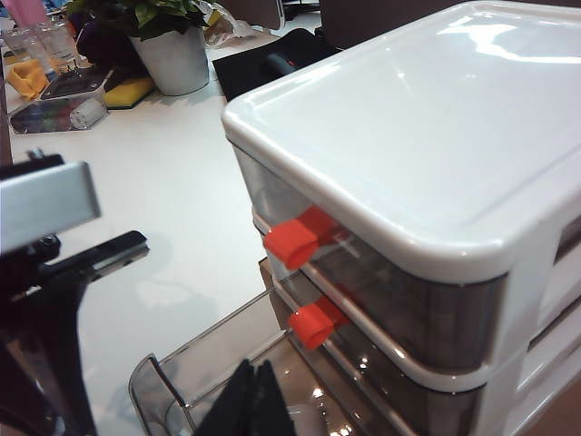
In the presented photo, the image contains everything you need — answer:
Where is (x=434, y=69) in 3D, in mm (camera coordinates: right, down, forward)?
(57, -60, 170)

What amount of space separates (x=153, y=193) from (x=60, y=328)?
44.0 centimetres

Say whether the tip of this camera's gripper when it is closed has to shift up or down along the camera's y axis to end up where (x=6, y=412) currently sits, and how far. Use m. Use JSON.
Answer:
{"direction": "down", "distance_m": 0.046}

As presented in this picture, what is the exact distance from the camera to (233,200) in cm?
56.7

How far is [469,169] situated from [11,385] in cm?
20.1

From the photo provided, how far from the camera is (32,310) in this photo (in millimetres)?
194

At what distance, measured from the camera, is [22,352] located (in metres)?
0.187

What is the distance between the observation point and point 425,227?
98 mm

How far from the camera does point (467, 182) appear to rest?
4.33 inches

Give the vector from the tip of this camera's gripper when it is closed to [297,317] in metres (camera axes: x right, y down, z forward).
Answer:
(0.010, 0.007, 0.085)

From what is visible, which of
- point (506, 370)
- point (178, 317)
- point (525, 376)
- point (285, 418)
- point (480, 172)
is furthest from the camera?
point (178, 317)

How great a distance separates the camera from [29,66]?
109.8 centimetres

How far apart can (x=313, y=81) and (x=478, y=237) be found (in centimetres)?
11.5

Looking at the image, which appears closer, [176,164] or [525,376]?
[525,376]

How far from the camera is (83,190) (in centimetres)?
15.4

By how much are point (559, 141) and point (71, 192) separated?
159 mm

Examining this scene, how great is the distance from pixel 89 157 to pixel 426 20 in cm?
70.4

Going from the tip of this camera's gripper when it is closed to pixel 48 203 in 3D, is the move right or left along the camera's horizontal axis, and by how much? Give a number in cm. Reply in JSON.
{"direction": "left", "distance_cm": 7.6}

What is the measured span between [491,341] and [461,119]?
0.230 ft

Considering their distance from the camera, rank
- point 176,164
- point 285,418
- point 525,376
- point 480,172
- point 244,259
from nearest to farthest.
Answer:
point 285,418, point 480,172, point 525,376, point 244,259, point 176,164

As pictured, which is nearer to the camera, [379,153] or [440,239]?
[440,239]

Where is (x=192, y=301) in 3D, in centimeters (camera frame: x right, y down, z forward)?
(-10.9, 8.9, 43.4)

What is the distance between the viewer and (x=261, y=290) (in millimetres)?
430

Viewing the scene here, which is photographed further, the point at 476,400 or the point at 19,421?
the point at 19,421

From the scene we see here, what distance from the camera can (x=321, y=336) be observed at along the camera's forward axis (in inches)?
6.93

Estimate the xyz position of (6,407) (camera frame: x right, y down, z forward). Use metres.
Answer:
(-0.122, 0.081, 0.173)

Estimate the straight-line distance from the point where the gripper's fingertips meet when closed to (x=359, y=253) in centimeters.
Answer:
5.1
